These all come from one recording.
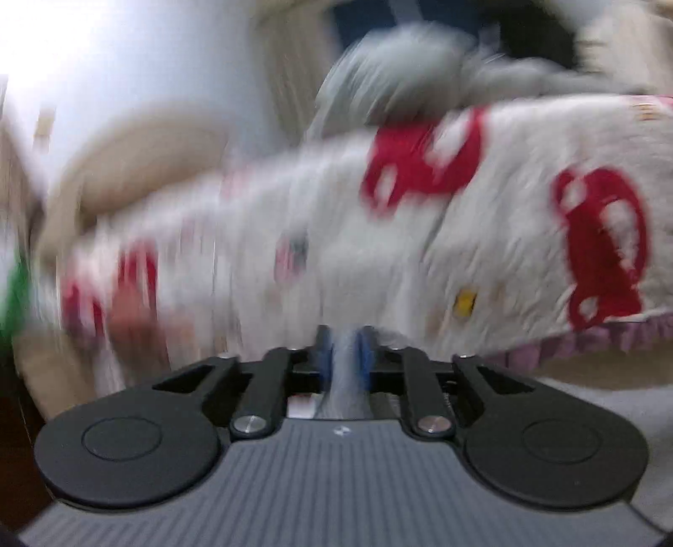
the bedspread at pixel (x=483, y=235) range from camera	40.1 cm
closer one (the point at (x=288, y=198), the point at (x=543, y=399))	The point at (x=543, y=399)
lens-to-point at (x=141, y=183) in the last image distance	76.0 cm
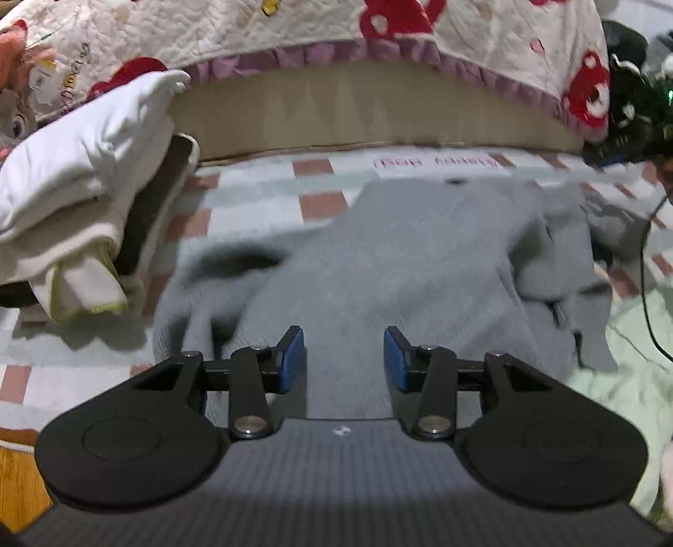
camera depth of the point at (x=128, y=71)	40.6 cm
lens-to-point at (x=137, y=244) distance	27.7 cm
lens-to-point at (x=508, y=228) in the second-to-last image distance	39.0 cm
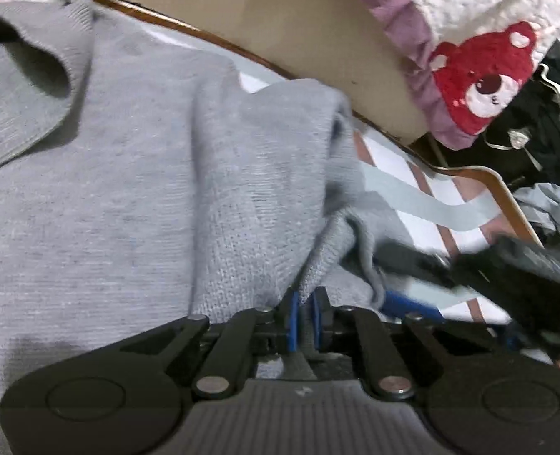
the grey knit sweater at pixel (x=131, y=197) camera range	14.4 cm
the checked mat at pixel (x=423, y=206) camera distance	44.7 cm
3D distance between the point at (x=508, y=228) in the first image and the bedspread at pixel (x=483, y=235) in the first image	3.8 cm
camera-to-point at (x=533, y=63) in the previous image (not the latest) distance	52.8 cm
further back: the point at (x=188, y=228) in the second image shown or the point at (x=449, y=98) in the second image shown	The point at (x=449, y=98) in the second image shown
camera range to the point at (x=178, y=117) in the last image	18.4 cm
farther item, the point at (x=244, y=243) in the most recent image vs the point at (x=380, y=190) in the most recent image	The point at (x=380, y=190) in the most recent image
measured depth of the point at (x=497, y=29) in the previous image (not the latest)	49.0 cm
